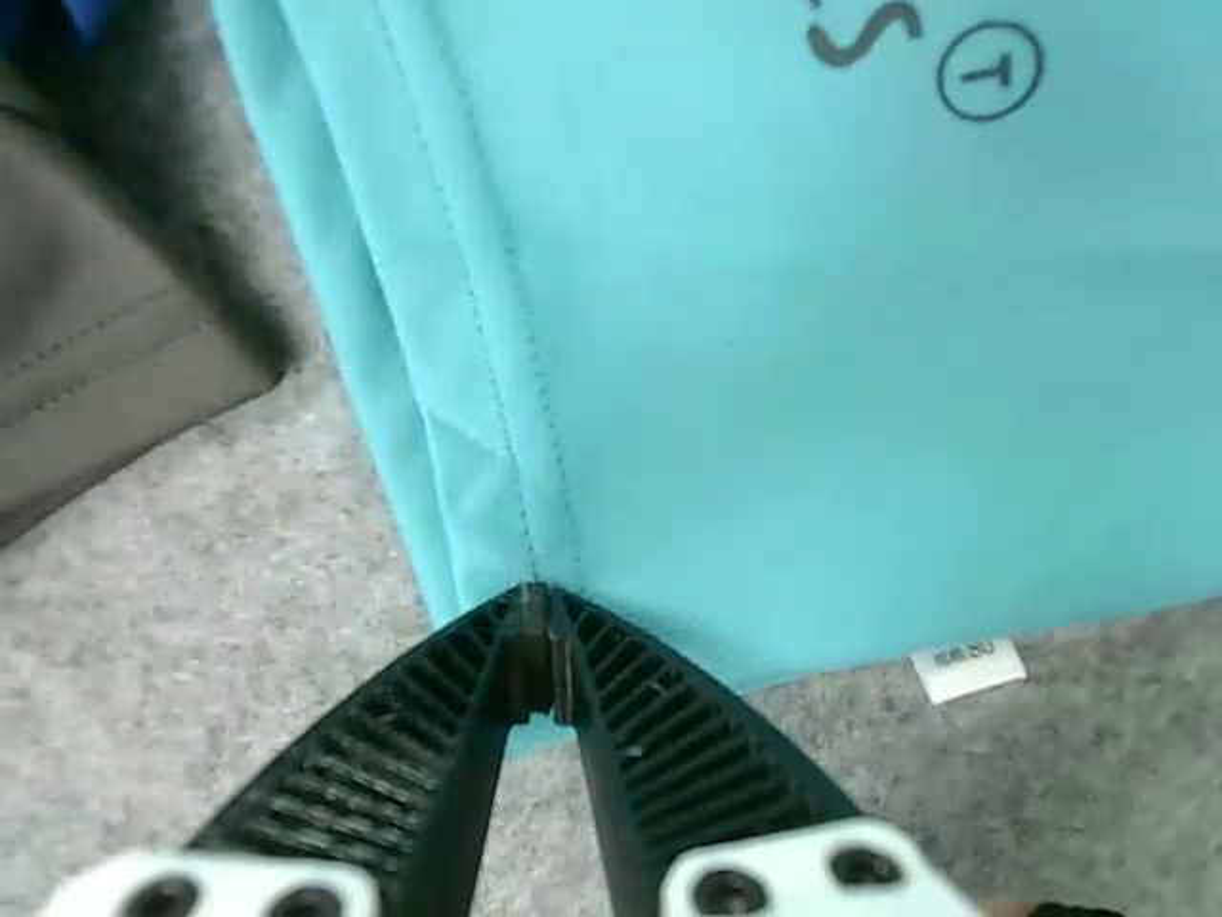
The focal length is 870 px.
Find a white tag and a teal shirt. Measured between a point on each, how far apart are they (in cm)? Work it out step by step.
White tag: pixel (965, 671), depth ≈ 14.1 cm
Teal shirt: pixel (764, 342), depth ≈ 11.5 cm
Gap in the image plane ≈ 6.2 cm
Depth gap = 14.1 - 11.5 = 2.6 cm
Distance = sqrt(gap in the image plane^2 + depth gap^2) = sqrt(6.2^2 + 2.6^2) = 6.7 cm
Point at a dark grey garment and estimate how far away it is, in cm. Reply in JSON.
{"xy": [96, 383], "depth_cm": 12.2}
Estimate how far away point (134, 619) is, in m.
0.15
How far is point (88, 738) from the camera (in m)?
0.15
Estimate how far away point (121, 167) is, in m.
0.12
